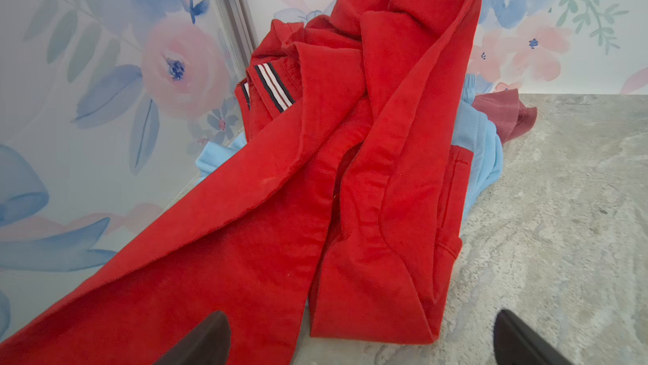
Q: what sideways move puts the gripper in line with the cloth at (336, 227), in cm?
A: left by 1.7 centimetres
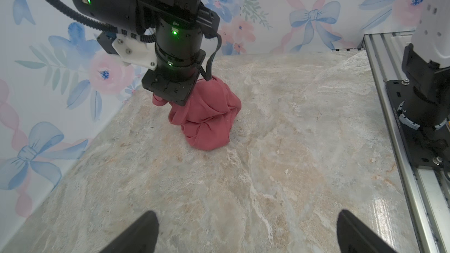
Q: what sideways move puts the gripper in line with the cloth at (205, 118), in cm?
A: left by 8.4 centimetres
